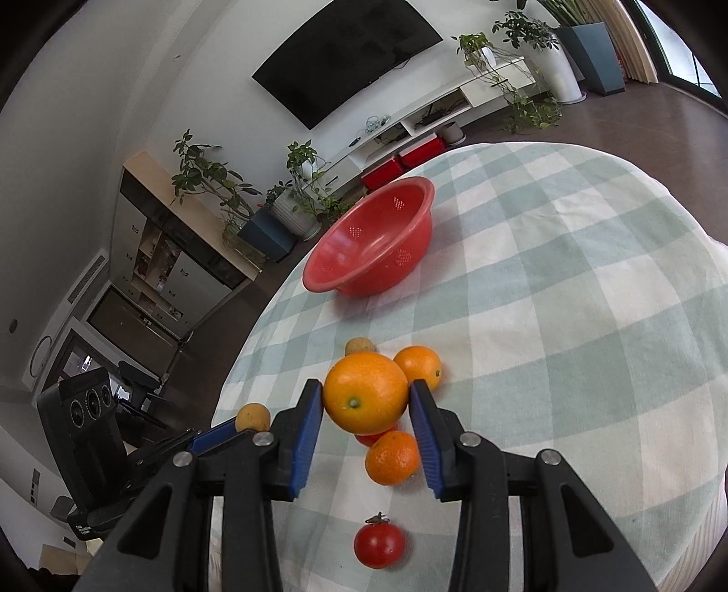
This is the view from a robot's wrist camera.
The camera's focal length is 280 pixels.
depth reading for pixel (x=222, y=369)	2.25 metres.
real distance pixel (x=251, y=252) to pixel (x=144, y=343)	3.55 metres.
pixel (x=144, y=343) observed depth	4.27 metres.
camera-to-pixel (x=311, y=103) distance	1.74 metres.
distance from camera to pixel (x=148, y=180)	2.17 metres.
